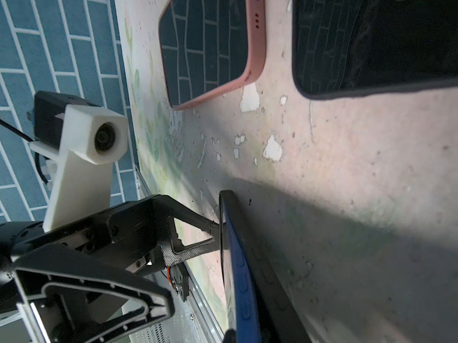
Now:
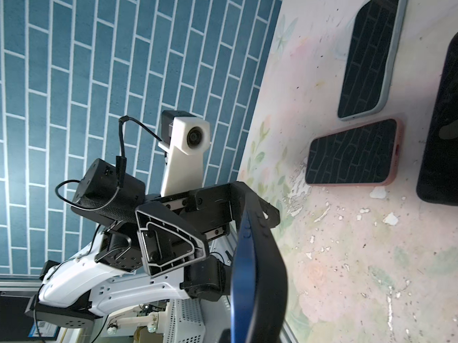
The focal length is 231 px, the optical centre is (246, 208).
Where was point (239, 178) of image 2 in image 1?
[133, 117]
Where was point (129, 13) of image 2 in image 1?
out of view
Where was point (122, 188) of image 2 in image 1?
moved
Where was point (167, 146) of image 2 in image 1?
moved
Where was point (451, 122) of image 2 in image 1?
out of view
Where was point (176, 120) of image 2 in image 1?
moved
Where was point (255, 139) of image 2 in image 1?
[127, 52]
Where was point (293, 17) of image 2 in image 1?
out of view
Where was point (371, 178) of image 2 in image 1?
[229, 73]
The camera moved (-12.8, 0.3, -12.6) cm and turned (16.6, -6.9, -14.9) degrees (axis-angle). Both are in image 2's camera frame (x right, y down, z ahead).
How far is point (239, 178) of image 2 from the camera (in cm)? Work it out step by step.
In image 1: (133, 117)
Lens distortion: small, but non-square pixels can throw off triangulation
Depth by eye: about 70.1 cm
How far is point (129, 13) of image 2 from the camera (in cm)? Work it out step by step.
In image 1: out of view, so can't triangulate
Depth by eye: about 54.6 cm
